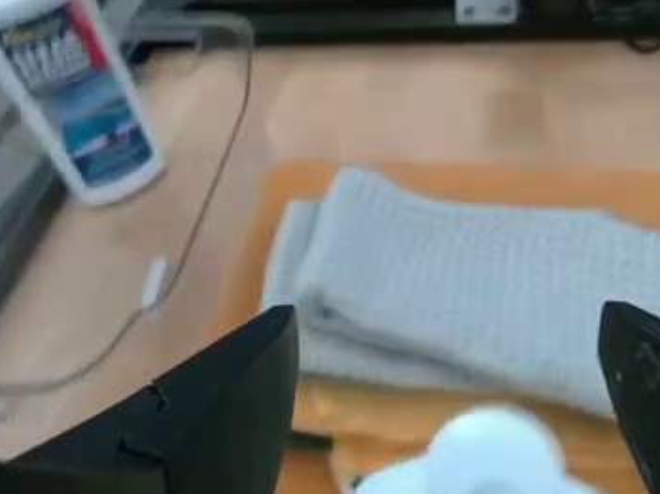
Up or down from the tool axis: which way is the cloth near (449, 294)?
Down.
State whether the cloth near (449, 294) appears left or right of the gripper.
Right.
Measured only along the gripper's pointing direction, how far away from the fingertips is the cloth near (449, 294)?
14.2 centimeters.
